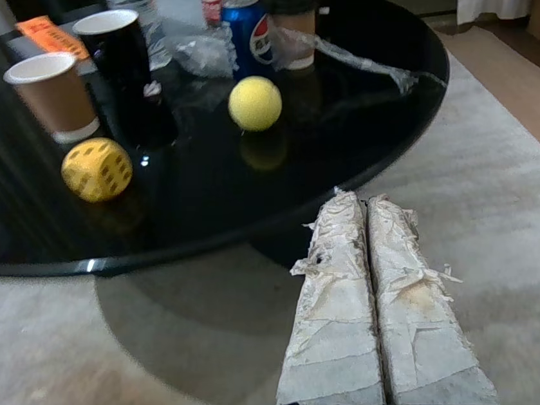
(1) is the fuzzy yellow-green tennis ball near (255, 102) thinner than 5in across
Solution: yes
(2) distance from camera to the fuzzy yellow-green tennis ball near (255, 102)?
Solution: 510mm
